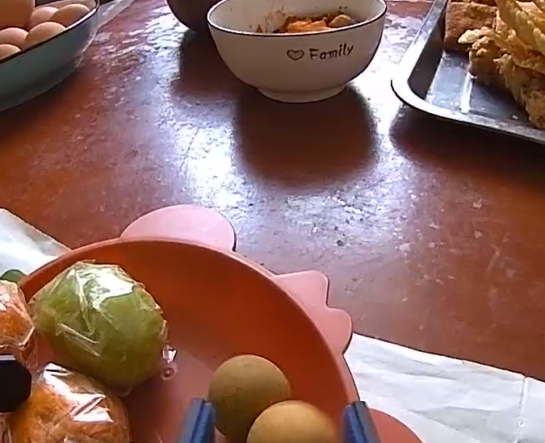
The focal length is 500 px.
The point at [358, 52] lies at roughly 28.2 cm from the camera.
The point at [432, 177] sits 25.1 cm from the camera.
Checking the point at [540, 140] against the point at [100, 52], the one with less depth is the point at [540, 140].
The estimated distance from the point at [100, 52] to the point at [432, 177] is 35.1 cm.
